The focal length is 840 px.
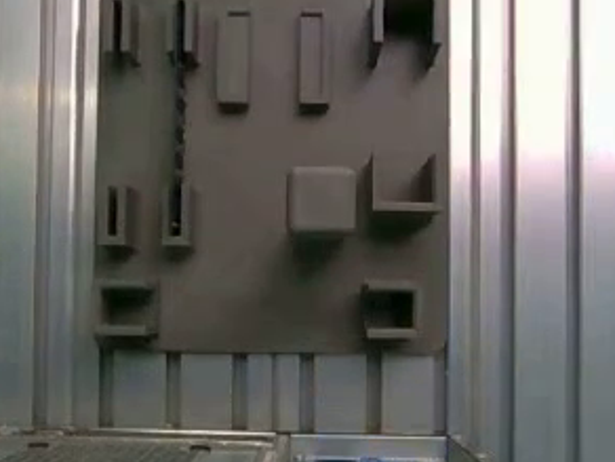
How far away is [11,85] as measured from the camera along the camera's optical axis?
0.512 metres

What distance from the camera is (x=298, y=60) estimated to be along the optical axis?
49.9cm

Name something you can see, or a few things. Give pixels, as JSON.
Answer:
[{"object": "grey fixture plate", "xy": [274, 169]}]

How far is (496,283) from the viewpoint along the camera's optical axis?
49.6 cm

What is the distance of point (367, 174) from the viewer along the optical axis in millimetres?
495

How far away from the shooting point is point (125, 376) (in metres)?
0.490

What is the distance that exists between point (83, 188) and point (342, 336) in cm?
17.8

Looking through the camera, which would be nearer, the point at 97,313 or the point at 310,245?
the point at 97,313

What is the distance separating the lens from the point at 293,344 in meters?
0.487

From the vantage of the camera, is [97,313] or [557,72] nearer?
[97,313]

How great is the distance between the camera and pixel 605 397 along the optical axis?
0.486 m

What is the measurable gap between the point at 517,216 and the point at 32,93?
11.80 inches

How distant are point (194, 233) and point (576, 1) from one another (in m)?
0.271

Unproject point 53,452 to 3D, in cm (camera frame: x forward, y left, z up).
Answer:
(39.3, 12.1, -10.6)

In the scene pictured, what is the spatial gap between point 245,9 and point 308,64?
49 mm

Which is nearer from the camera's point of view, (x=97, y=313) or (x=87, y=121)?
(x=97, y=313)

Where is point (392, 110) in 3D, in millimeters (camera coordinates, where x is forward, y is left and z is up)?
(500, -51, 70)

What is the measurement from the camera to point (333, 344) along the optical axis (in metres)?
0.487
